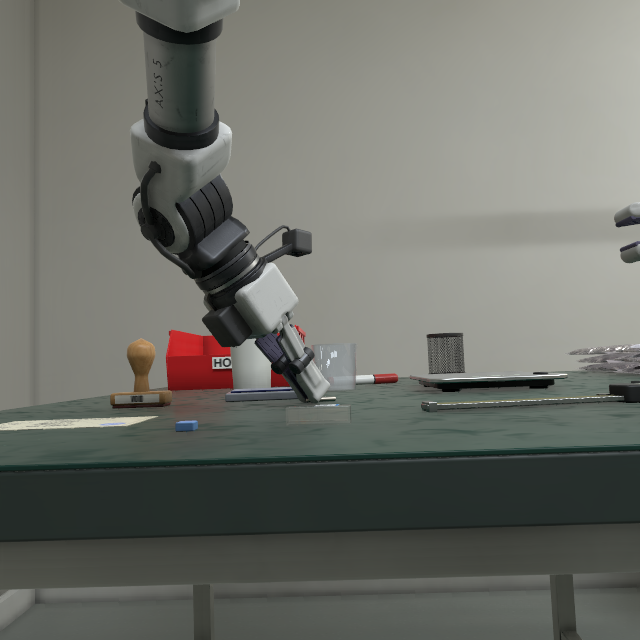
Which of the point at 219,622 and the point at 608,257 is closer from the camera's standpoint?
the point at 219,622

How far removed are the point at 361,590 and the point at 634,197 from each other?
5.580ft

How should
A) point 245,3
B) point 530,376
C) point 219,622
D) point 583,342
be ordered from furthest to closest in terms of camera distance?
point 245,3, point 583,342, point 219,622, point 530,376

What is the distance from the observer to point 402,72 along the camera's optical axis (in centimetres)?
210.9

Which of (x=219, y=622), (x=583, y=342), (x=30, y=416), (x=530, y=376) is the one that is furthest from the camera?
(x=583, y=342)

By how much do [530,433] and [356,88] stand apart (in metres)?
2.029

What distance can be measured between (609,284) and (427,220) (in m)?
0.687

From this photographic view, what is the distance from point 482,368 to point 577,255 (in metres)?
0.534

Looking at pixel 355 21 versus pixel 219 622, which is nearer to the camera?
pixel 219 622

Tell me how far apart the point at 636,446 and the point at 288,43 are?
218.8 cm

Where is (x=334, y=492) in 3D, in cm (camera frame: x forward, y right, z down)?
(25.6, 0.7, 7.8)

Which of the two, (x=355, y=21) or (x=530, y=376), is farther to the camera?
(x=355, y=21)

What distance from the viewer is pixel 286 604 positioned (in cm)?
190.3

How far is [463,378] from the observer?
2.242 feet

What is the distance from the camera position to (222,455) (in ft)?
0.875

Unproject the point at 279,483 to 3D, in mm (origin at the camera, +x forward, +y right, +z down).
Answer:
(257, -18, 74)

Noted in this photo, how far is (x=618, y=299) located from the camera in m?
2.023

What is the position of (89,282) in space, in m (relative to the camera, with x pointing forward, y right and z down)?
(2.082, -0.847, -0.138)

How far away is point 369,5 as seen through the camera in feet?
6.996

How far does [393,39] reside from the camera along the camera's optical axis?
2.120m

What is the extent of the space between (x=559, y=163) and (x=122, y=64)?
5.475 ft

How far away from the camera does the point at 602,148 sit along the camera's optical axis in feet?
6.778

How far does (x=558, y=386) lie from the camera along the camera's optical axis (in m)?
0.739
